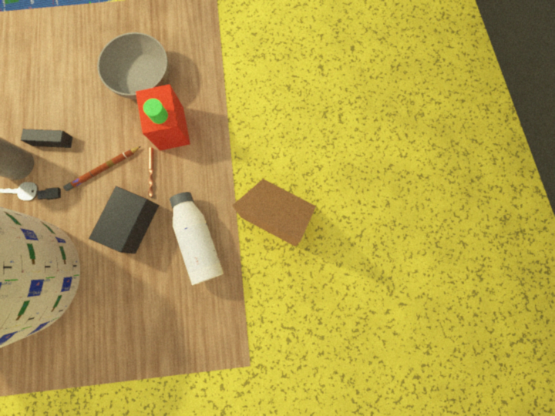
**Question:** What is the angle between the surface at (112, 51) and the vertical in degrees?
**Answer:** Approximately 14°.

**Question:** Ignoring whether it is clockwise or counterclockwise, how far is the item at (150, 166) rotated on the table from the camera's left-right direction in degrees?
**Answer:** Approximately 87°.

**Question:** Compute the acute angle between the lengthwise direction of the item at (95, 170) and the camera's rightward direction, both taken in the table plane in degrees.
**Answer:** Approximately 32°.

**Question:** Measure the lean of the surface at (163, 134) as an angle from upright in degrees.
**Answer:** Approximately 0°.

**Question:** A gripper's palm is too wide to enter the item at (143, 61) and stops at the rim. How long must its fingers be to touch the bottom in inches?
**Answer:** Approximately 1.2 in.

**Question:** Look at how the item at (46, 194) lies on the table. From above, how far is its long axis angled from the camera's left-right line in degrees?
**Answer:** Approximately 7°.

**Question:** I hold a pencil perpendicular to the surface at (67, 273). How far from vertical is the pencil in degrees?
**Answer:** Approximately 85°.

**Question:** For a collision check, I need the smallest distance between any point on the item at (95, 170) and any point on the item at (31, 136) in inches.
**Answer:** Approximately 1.9 in.

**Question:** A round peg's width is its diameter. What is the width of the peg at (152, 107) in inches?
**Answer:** Approximately 0.9 in.

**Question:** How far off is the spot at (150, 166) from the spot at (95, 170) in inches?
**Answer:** Approximately 3.0 in.

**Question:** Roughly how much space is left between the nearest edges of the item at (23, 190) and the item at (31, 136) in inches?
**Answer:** Approximately 2.2 in.

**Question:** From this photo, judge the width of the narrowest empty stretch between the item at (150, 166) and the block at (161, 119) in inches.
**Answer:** Approximately 0.3 in.

